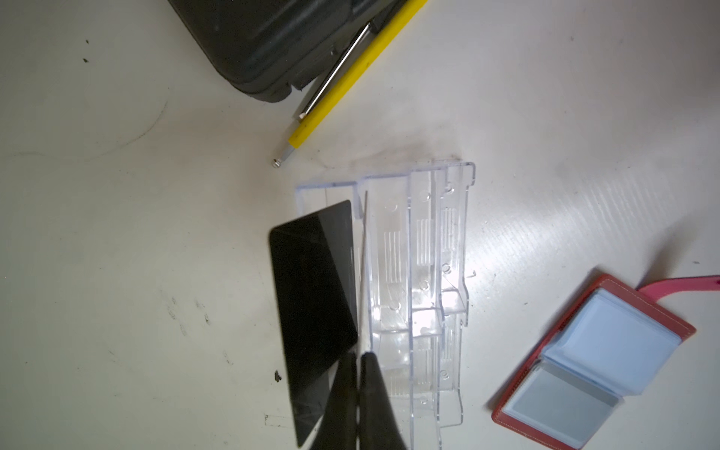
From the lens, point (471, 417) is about twenty-five centimetres away.
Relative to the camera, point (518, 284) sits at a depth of twenty-one centimetres.
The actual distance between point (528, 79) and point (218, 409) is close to thirty-seven centimetres.
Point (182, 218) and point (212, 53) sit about thirteen centimetres from each other.
